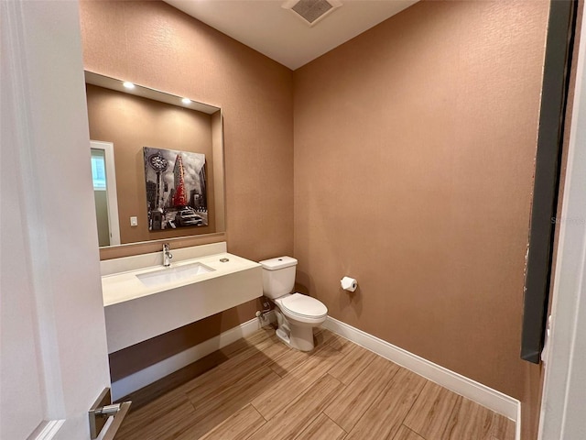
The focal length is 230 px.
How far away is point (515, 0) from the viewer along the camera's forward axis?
132cm

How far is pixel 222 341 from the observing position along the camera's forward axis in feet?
6.89

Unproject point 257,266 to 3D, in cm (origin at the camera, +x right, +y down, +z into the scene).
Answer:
(-26, 34, 174)

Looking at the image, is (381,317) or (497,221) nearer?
(497,221)

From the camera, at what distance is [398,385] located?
67.5 inches

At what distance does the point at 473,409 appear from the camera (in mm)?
1523

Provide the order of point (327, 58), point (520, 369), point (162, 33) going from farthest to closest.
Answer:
1. point (327, 58)
2. point (162, 33)
3. point (520, 369)

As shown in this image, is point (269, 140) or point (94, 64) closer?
point (94, 64)

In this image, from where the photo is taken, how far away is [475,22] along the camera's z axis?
145cm

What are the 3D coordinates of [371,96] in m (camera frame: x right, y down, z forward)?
(0.65, -1.02, 1.94)

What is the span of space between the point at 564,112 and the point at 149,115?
6.87 feet

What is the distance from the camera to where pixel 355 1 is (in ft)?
5.42

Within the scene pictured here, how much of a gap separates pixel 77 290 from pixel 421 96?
6.88 ft

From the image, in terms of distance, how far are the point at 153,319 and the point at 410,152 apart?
2.00 metres

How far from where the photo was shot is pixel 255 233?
2.32 m

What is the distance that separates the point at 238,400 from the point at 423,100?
246cm

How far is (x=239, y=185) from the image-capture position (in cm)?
216

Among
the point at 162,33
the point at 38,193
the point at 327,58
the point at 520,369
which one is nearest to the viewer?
the point at 38,193

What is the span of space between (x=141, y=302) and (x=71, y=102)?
107 cm

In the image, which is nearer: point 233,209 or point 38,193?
point 38,193

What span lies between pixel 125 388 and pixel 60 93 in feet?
6.53

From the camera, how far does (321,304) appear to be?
82.1 inches

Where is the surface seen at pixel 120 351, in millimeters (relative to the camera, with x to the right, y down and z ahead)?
(-1179, 897, 1600)
